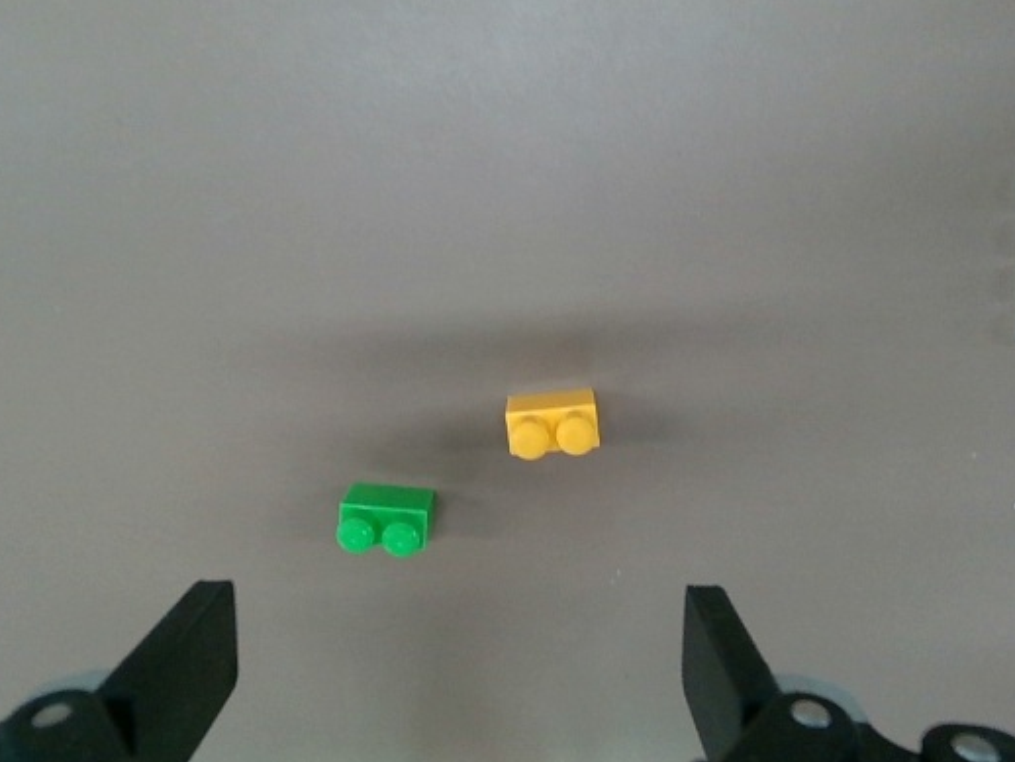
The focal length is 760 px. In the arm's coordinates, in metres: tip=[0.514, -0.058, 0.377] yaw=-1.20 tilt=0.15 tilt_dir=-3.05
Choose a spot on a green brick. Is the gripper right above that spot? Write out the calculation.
Green brick: at (385, 518)
Spot straight below the gripper: (518, 278)
Error right in the image ≈ -0.093 m
Error up in the image ≈ -0.156 m
Image right, in the arm's axes = (cos(yaw), sin(yaw)) = (cos(-1.20), sin(-1.20)) = (0.362, -0.932)
Image up, in the arm's axes = (-sin(yaw), cos(yaw)) = (0.932, 0.362)
Move = error right * image right + error up * image up = -0.093 * (0.362, -0.932) + (-0.156) * (0.932, 0.362) = (-0.179, 0.030) m
Goal = tip + move = (0.514, -0.058) + (-0.179, 0.030) = (0.335, -0.028) m
Length of the move = sqrt((-0.179)^2 + 0.030^2) = 0.181 m
Lined up (within 0.02 m)? 0.181 >= 0.02, so no
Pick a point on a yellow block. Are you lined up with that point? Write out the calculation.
Yellow block: at (549, 426)
Spot straight below the gripper: (518, 278)
Error right in the image ≈ 0.021 m
Error up in the image ≈ -0.096 m
Image right, in the arm's axes = (cos(yaw), sin(yaw)) = (cos(-1.20), sin(-1.20)) = (0.362, -0.932)
Image up, in the arm's axes = (-sin(yaw), cos(yaw)) = (0.932, 0.362)
Move = error right * image right + error up * image up = 0.021 * (0.362, -0.932) + (-0.096) * (0.932, 0.362) = (-0.082, -0.054) m
Goal = tip + move = (0.514, -0.058) + (-0.082, -0.054) = (0.432, -0.112) m
Length of the move = sqrt((-0.082)^2 + (-0.054)^2) = 0.098 m
Lined up (within 0.02 m)? 0.098 >= 0.02, so no
